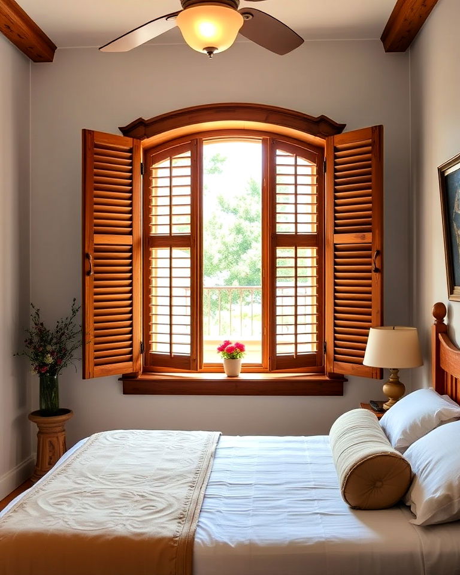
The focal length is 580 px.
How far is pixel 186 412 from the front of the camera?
4227 millimetres

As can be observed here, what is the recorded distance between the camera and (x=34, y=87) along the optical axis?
429 cm

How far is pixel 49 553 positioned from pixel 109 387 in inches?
93.4

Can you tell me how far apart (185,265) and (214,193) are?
263 centimetres

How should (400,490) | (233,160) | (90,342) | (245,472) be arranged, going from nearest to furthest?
(400,490) < (245,472) < (90,342) < (233,160)

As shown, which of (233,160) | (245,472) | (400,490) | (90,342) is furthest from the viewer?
(233,160)

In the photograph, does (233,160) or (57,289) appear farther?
(233,160)

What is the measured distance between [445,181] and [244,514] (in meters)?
2.04

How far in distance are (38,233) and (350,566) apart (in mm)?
3300

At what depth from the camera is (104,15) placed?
12.2ft

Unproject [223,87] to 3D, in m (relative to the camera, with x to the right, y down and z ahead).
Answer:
(-0.05, -1.45, 4.19)

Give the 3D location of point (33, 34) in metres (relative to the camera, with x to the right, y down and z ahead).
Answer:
(-1.31, -1.68, 3.86)

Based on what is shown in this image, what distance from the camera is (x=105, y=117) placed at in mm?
4262

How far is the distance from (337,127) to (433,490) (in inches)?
109

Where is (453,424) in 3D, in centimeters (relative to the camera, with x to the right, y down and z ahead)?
(89, 55, 231)

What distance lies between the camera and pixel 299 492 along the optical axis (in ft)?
7.60

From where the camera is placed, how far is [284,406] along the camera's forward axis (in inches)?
164

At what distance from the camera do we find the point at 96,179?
157 inches

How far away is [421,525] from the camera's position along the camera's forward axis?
1.99 meters

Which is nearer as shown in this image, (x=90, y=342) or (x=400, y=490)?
(x=400, y=490)

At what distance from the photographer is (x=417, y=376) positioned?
155 inches

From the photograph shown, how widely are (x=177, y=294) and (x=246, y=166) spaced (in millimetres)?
2459
